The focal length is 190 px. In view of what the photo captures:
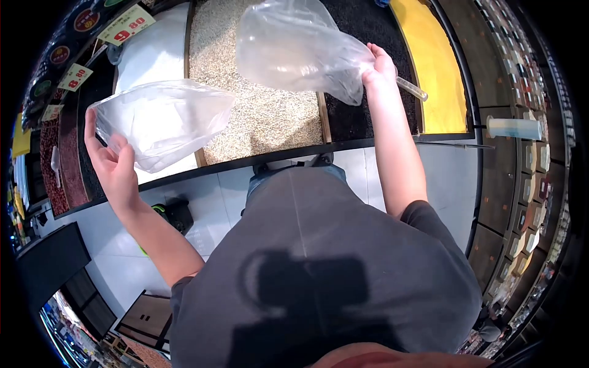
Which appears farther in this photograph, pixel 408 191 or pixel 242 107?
pixel 242 107

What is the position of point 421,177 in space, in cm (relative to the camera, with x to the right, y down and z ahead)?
(24.0, -2.4, 30.2)

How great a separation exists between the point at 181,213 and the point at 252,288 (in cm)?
152.8

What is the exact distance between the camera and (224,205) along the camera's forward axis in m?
1.52

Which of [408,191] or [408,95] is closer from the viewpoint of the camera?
[408,191]

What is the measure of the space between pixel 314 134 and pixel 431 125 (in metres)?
0.48

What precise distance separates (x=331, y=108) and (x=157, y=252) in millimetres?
576

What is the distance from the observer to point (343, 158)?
1.56m

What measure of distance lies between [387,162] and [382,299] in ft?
0.82

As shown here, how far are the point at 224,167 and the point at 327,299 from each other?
1.718 feet

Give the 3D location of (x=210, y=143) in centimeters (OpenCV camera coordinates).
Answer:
(-28.0, -15.5, 56.0)

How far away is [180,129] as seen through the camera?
335 millimetres

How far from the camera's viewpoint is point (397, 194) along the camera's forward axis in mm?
308

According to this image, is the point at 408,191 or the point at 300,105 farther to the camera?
the point at 300,105

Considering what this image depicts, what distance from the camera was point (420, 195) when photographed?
290 millimetres

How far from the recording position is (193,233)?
1.58 meters

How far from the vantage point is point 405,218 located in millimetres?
269

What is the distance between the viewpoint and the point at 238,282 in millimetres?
192

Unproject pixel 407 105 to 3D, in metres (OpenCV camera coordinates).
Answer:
(0.402, -0.308, 0.543)

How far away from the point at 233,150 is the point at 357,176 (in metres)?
1.17

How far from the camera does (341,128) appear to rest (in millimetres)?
556
